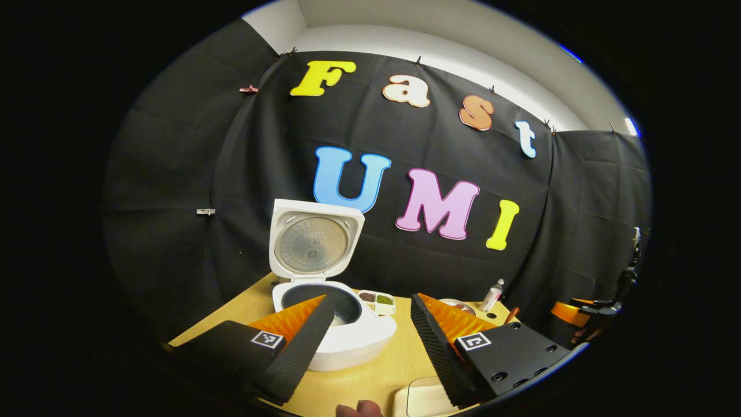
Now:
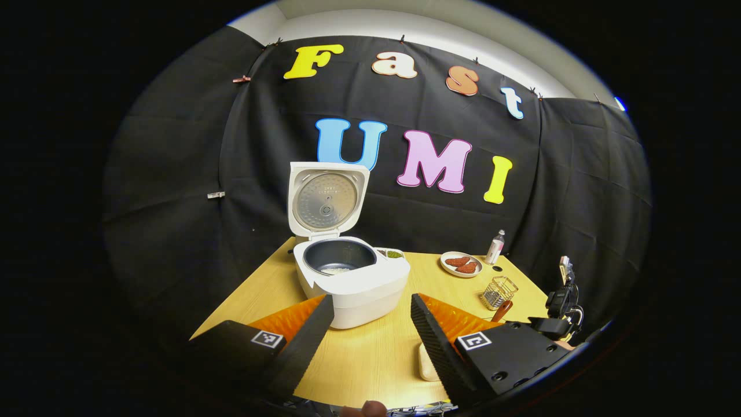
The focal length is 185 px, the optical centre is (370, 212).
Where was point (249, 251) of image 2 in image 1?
[233, 274]
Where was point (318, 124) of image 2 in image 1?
[318, 152]
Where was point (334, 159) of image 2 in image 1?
[330, 195]
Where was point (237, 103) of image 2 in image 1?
[240, 116]
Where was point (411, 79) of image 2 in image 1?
[423, 109]
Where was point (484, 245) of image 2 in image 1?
[481, 292]
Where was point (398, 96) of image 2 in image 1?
[407, 127]
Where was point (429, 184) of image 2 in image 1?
[430, 229]
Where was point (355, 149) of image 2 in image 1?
[354, 185]
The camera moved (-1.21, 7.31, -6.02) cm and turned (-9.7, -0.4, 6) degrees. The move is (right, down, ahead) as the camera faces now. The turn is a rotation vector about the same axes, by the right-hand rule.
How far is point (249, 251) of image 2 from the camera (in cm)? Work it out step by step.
Same point in image 1: (233, 274)
Lens distortion: too large to triangulate
Depth ≈ 90.0 cm
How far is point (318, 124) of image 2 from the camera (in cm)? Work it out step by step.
Same point in image 1: (318, 152)
Lens distortion: too large to triangulate
Depth ≈ 76.7 cm
